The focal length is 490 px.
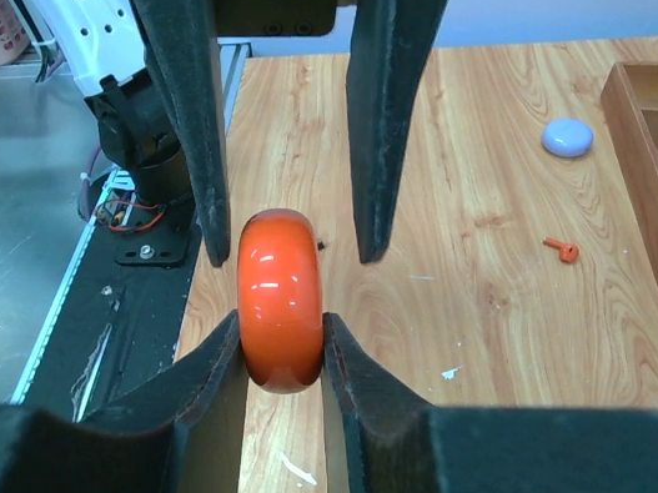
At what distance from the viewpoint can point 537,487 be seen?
0.102 ft

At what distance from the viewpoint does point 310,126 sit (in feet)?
1.92

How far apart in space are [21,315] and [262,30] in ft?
1.33

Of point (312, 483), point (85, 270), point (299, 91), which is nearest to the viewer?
point (312, 483)

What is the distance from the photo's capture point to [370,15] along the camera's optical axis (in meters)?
0.11

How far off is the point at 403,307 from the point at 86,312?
0.934 feet

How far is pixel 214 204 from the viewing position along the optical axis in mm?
113

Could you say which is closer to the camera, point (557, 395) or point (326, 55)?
point (557, 395)

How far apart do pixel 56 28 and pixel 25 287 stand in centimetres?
23.9

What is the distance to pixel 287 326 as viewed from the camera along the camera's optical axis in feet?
0.35

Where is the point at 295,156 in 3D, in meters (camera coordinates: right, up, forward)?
(-0.039, 0.102, 0.554)

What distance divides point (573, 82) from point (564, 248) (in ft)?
0.91

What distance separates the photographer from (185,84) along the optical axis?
0.10 metres

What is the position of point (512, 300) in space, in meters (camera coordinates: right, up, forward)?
(0.156, -0.046, 0.420)

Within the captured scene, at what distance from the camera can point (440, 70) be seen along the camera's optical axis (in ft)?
2.12

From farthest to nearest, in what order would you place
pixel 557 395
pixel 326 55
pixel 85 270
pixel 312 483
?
pixel 326 55 → pixel 85 270 → pixel 557 395 → pixel 312 483

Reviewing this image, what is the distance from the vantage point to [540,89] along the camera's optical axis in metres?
0.60

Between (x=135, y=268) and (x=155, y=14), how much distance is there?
0.40 metres

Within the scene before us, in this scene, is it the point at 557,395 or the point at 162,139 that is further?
the point at 162,139

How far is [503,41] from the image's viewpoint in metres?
0.70

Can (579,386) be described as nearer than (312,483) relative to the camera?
No

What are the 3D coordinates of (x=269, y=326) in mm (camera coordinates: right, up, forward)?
(-13, -18, 108)

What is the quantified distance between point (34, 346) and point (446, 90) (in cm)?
53.4
